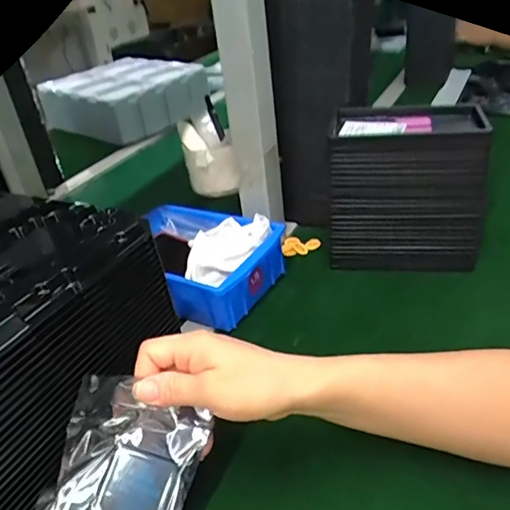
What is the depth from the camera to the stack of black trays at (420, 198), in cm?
58.4
